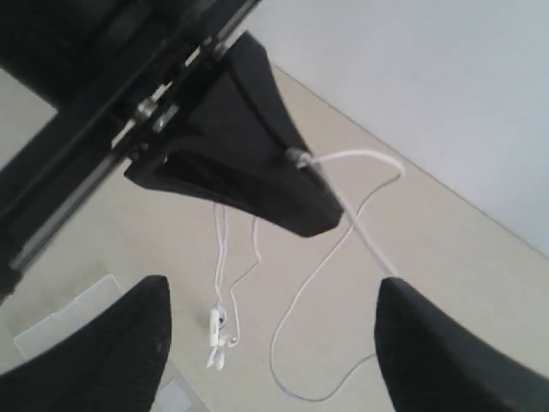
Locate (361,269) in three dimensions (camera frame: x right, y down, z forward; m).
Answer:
(0.107, 0.098, 0.513)

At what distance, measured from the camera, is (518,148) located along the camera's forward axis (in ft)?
1.572

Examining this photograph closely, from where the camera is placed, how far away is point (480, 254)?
21.11 inches

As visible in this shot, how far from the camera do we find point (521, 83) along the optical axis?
1.429 ft

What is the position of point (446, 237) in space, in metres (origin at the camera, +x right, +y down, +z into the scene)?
(0.223, 0.062, 0.546)

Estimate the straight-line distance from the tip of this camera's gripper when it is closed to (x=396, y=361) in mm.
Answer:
36

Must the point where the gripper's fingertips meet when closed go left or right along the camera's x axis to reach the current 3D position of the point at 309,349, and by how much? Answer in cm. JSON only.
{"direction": "right", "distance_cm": 3.9}

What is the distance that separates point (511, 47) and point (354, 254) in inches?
10.96

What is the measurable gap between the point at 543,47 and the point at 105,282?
0.512 m

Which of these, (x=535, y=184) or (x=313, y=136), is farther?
(x=313, y=136)

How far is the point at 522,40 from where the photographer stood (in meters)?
0.411

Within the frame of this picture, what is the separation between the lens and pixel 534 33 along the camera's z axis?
40.0 cm

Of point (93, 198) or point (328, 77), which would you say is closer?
point (93, 198)

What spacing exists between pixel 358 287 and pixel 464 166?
0.210 meters

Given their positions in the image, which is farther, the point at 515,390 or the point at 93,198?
the point at 93,198

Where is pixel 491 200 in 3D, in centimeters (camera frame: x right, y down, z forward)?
(28.1, 1.5, 54.7)

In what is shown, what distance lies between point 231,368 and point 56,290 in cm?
21.4

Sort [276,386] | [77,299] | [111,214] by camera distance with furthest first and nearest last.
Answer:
1. [111,214]
2. [77,299]
3. [276,386]

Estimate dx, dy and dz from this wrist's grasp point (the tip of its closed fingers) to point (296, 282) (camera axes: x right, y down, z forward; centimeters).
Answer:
(2.8, 7.9, 37.8)

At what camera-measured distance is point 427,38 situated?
48.3 centimetres

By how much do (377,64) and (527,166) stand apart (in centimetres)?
21.6

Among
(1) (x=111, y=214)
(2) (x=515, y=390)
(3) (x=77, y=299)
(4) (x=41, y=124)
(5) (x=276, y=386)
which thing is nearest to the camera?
(2) (x=515, y=390)

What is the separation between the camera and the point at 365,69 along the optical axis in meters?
0.576

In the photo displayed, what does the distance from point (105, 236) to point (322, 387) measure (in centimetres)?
30.5

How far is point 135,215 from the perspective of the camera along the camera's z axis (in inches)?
21.09

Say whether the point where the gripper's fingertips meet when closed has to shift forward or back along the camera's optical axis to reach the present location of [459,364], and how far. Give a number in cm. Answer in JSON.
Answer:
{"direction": "back", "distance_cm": 4.5}

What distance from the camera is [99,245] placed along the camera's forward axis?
1.670ft
